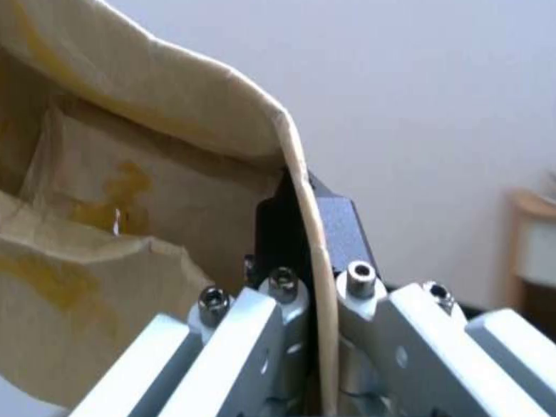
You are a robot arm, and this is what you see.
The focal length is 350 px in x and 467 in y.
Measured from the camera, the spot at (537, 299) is 1.12 m away.
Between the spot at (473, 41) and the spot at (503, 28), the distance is 0.10 m.
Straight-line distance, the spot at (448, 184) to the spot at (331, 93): 0.57 m.
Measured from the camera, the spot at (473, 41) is 1.31 m away.
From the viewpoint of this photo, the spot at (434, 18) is 1.35 m away.
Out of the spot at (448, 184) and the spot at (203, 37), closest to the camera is the spot at (448, 184).
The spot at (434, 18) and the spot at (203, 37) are 1.10 m apart.
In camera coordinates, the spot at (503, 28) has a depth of 1.27 m.
